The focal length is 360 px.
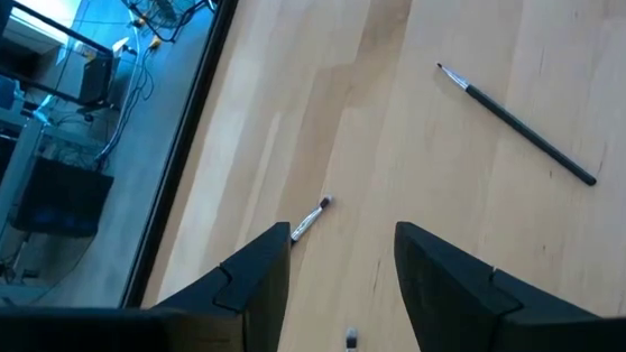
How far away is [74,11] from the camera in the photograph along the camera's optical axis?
3.71m

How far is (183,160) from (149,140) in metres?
2.17

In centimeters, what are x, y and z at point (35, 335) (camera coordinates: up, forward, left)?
(-1.6, 3.5, 2.7)

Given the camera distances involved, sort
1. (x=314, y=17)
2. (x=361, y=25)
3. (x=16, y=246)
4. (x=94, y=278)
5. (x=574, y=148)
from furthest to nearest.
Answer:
(x=16, y=246) → (x=94, y=278) → (x=314, y=17) → (x=361, y=25) → (x=574, y=148)

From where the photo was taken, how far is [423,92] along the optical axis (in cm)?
30.3

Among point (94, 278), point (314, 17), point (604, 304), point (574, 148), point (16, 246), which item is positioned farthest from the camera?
point (16, 246)

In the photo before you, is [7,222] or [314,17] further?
[7,222]

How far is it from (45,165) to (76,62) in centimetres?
158.0

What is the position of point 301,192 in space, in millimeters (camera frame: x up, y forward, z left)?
(-16, 350, 12)

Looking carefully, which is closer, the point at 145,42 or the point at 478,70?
the point at 478,70

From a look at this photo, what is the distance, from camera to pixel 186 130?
0.49m

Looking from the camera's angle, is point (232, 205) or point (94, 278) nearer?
point (232, 205)

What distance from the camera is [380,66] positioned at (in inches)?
13.30

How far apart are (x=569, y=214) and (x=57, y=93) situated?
3.63 m

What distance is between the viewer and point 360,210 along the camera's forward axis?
305mm

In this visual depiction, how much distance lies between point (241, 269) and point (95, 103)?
337.6cm

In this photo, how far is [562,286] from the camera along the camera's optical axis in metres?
0.21

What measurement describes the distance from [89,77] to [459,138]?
11.463ft

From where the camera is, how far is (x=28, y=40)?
11.756 ft

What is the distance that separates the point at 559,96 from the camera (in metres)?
0.24

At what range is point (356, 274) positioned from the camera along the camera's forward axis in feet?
0.95

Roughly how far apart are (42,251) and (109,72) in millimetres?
1563

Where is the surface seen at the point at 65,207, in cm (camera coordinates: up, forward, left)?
(-21.6, 238.4, 167.1)
